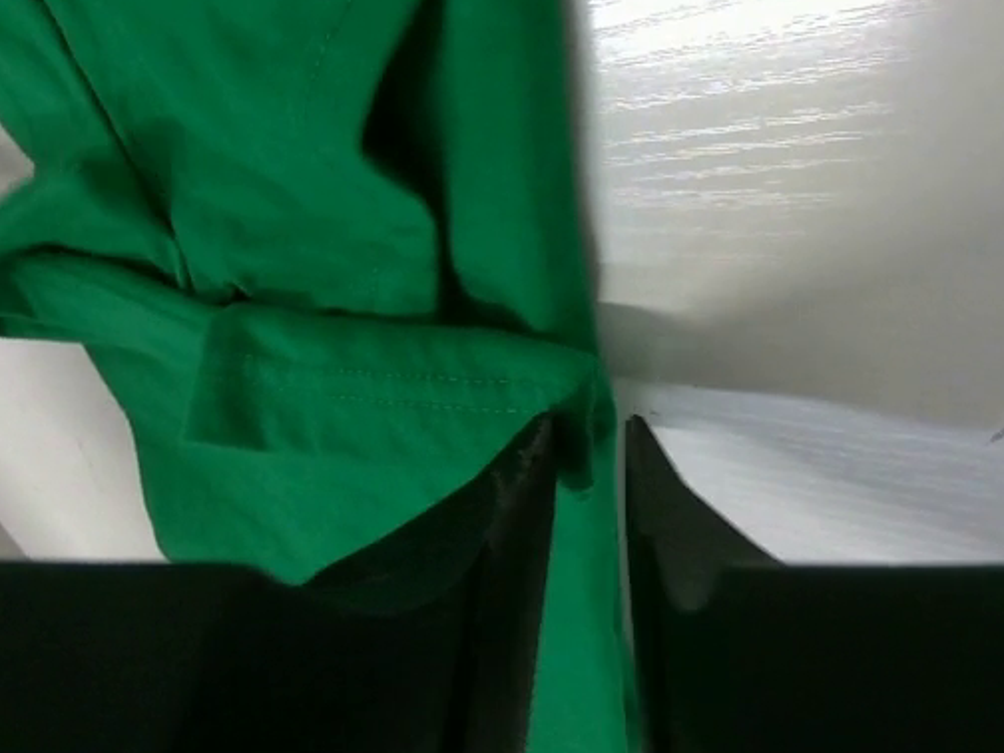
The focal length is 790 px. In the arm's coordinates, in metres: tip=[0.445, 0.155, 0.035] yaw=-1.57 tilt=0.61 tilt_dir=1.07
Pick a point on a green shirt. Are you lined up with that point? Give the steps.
Green shirt: at (265, 158)
Going straight down, the gripper lands at: (636, 383)
Offset right in the image ≈ -0.089 m
Offset up in the image ≈ 0.035 m
Image right, in the arm's axes = (cos(yaw), sin(yaw)) = (cos(-1.57), sin(-1.57)) = (0.001, -1.000)
Image up, in the arm's axes = (-sin(yaw), cos(yaw)) = (1.000, 0.001)
Move = offset right * image right + offset up * image up = -0.089 * (0.001, -1.000) + 0.035 * (1.000, 0.001) = (0.035, 0.089) m
Target = tip + move = (0.445, 0.155) + (0.035, 0.089) = (0.480, 0.244) m
Length of the move = sqrt(0.035^2 + 0.089^2) = 0.096 m
Lined up (within 0.02 m)? 0.096 >= 0.02, so no
